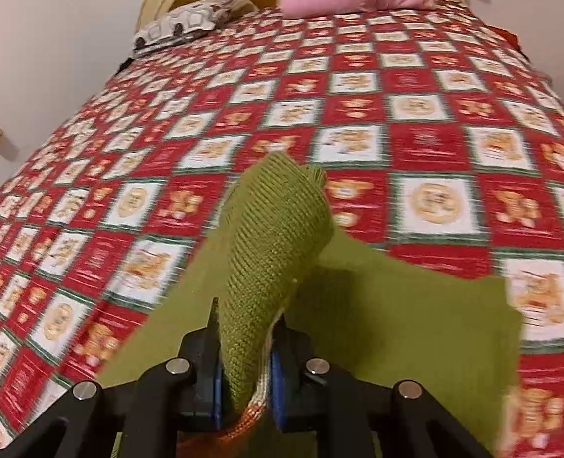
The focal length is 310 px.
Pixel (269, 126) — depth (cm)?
The depth of pixel (269, 126) is 42.0 cm.
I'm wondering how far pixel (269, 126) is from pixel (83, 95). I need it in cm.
The estimated distance from pixel (269, 126) to pixel (83, 95) is 205.6 cm.
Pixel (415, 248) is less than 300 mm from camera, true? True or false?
true
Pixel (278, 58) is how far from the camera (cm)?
Pixel (278, 58) has a depth from the camera of 61.4 cm.
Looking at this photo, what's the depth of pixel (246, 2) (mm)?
Relative to the camera, pixel (246, 2) sits at a depth of 1229 mm.
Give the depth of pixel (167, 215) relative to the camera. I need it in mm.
The distance from the camera to pixel (167, 215) is 341 mm.
